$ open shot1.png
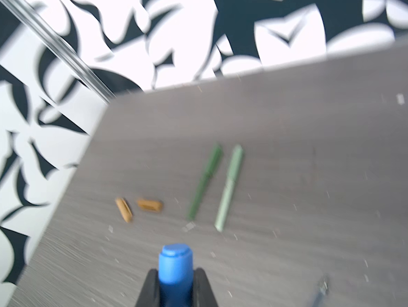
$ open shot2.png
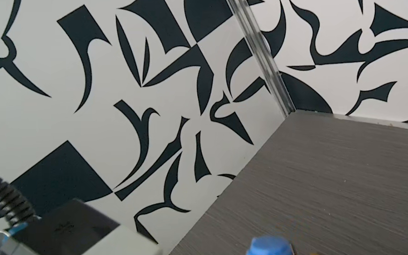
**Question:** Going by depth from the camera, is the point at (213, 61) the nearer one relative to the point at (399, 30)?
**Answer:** no

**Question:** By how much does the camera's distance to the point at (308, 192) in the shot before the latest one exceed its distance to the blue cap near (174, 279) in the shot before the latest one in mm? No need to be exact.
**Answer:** 271 mm

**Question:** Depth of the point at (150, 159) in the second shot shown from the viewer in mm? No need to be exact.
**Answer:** 744 mm

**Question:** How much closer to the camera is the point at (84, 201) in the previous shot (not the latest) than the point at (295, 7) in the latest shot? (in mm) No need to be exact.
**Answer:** 105 mm

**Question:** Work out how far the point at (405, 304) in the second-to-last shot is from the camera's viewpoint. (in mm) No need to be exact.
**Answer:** 264 mm

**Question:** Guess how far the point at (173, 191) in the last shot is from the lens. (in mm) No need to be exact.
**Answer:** 781 mm

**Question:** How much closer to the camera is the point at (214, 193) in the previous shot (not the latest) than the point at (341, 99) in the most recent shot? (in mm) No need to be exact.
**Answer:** 303 mm

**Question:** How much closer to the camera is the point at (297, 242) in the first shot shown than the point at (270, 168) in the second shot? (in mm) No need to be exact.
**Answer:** 394 mm

